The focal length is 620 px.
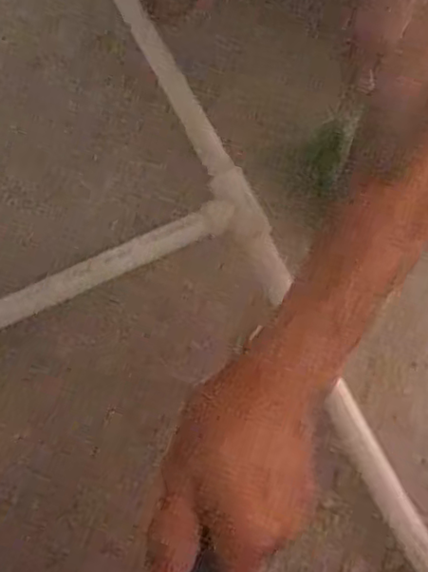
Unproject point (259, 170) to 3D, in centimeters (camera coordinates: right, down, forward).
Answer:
(3.7, -9.4, 50.0)

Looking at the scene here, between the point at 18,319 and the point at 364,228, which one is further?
the point at 18,319

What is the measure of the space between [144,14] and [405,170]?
304 millimetres

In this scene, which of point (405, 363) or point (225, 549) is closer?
point (225, 549)

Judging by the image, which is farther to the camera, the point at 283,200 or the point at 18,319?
the point at 283,200

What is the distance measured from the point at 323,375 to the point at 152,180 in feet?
0.802

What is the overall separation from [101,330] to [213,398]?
0.530 ft

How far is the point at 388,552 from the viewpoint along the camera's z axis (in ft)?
1.478

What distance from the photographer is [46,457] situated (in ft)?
1.510

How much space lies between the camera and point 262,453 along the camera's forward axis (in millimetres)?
309

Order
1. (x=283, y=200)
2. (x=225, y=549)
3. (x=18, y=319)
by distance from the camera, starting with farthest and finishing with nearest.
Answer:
1. (x=283, y=200)
2. (x=18, y=319)
3. (x=225, y=549)

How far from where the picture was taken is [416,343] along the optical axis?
0.484 meters

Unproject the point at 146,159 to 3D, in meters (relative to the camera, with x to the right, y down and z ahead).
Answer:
(-0.055, -0.104, 0.500)

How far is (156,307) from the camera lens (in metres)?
0.464

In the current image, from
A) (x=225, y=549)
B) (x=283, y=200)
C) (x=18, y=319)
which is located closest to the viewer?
(x=225, y=549)

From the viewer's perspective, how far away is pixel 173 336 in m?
0.469

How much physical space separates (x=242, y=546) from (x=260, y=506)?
19 millimetres

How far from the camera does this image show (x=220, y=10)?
1.701ft

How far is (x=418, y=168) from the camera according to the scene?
310 millimetres

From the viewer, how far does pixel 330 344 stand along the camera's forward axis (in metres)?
0.324

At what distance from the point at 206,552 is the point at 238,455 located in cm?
4.4

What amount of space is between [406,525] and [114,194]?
0.316 meters

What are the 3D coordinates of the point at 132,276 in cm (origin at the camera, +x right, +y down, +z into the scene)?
(-6.0, -0.8, 45.6)
